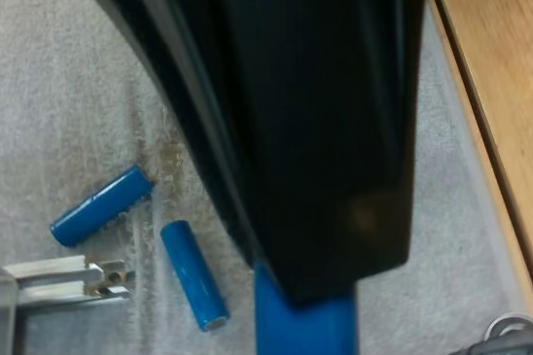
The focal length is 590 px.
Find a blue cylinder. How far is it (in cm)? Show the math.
Location: (197, 282)
Edges: (172, 223), (216, 326)
Apparent size = √((216 − 172)² + (326 − 223)²) = 112 px
True size ≈ 6.6 cm
Distance = focal length × true size ÷ apparent size = 590 × 6.6 ÷ 112 = 34.8 cm
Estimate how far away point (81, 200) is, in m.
0.379
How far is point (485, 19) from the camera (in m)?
0.371
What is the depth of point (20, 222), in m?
0.382
